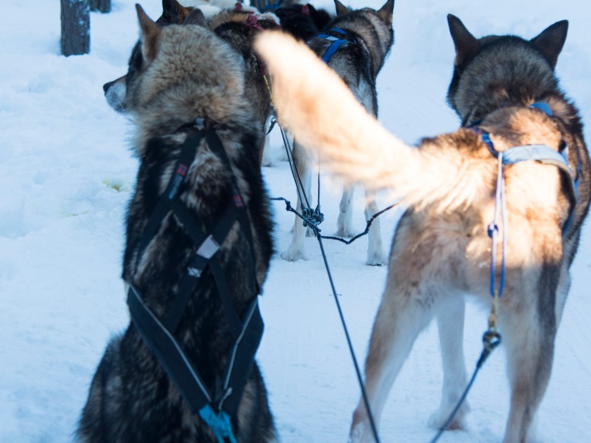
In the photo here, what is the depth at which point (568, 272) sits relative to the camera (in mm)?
3029

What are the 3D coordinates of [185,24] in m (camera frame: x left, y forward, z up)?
(0.55, 3.31, 0.98)

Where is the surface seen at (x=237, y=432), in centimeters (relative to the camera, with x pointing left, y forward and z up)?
(21, 255, -75)

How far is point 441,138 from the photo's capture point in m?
2.54

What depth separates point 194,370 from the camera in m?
2.36

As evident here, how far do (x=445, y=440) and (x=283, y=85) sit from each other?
1914mm

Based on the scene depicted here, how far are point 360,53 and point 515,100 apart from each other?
2.52 meters

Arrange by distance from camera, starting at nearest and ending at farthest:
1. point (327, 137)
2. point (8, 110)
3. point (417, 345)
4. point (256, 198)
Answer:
point (327, 137), point (256, 198), point (417, 345), point (8, 110)

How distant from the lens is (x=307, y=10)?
6.95 m

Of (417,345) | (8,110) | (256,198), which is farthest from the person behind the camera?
(8,110)

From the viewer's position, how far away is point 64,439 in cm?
297

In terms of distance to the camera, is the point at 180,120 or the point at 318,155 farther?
the point at 180,120

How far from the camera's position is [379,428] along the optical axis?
328cm

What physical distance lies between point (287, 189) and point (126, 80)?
3451 millimetres

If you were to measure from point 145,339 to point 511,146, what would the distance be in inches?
58.1

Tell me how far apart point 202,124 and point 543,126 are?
143cm

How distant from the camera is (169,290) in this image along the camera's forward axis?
8.00 ft

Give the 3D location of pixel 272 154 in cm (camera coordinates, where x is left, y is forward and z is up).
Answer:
(27, 811, 81)

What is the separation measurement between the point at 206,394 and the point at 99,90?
23.5ft

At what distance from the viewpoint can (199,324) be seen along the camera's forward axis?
7.98ft

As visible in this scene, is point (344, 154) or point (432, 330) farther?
point (432, 330)

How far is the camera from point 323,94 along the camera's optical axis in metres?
2.09

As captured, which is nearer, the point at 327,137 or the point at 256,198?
the point at 327,137
